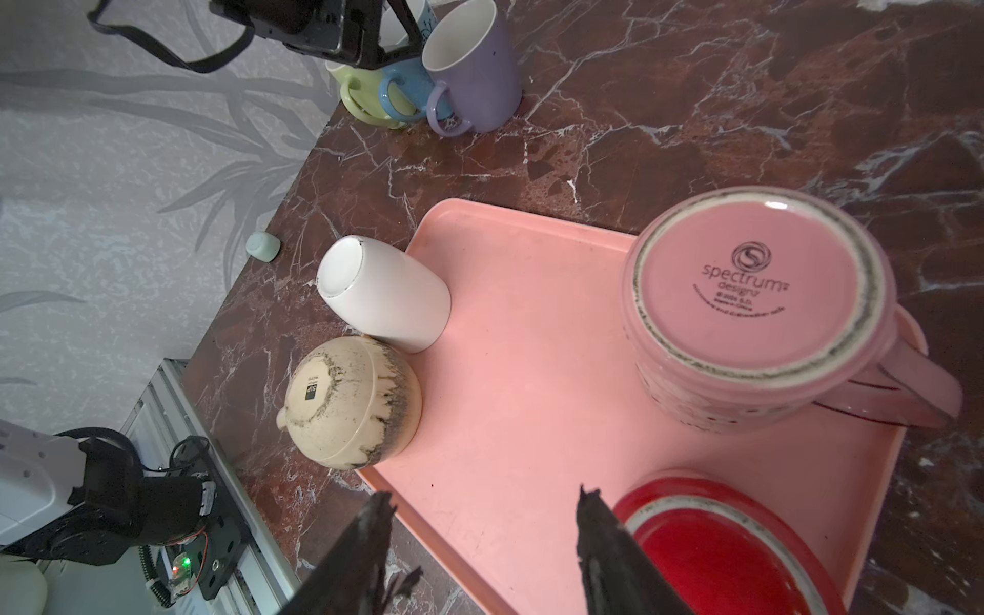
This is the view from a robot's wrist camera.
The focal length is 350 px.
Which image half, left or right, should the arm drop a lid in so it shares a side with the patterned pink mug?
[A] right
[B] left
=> [A]
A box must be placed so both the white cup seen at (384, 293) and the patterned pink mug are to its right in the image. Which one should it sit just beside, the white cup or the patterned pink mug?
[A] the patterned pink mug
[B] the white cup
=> [B]
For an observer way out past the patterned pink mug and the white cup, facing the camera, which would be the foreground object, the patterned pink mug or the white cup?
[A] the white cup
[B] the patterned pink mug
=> [A]
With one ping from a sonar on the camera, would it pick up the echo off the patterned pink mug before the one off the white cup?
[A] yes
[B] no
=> [A]
